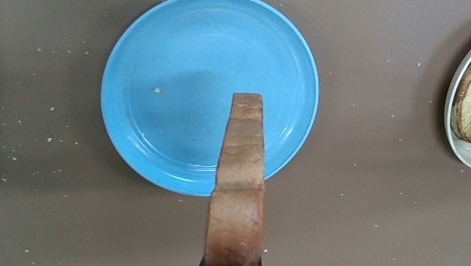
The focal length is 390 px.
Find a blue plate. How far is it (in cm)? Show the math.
Pixel: (205, 47)
Endpoints: (105, 122), (313, 59)
Apparent size = sqrt((313 - 105)^2 + (122 - 59)^2) = 217 px
True size: about 19.5 cm
Distance = focal length * true size / apparent size = 390 * 19.5 / 217 = 35.0 cm
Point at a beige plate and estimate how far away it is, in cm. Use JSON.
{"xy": [468, 152], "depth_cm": 47.1}
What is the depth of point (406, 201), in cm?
49.3
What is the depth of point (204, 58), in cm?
35.4
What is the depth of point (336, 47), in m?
0.390
